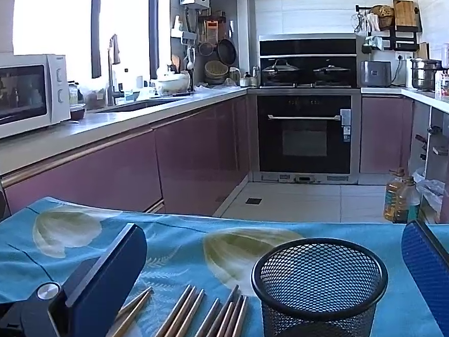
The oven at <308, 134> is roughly 2.7 feet across.
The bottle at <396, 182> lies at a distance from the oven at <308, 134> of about 2.9 feet.
